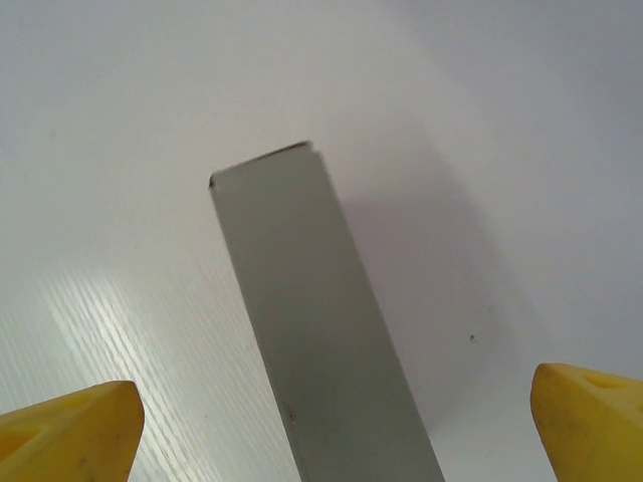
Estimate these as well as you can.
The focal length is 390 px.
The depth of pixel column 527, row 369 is 22.5 cm.
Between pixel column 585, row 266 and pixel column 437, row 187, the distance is 9.9 cm.
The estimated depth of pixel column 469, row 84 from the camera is 25.8 cm.
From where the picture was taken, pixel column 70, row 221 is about 25.4 cm away.
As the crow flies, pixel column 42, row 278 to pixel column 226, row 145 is 14.5 cm.
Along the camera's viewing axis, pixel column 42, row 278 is 24.8 cm out.
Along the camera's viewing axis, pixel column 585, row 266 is 23.4 cm out.
